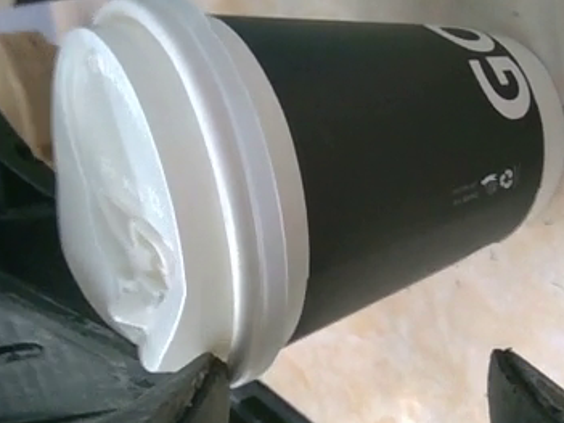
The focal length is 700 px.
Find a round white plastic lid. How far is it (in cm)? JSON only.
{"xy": [180, 203], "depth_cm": 12.1}
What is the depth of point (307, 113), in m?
0.135
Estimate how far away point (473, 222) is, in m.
0.174
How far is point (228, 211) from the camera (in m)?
0.123
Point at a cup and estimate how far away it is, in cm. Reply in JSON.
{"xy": [299, 158], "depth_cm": 13.2}
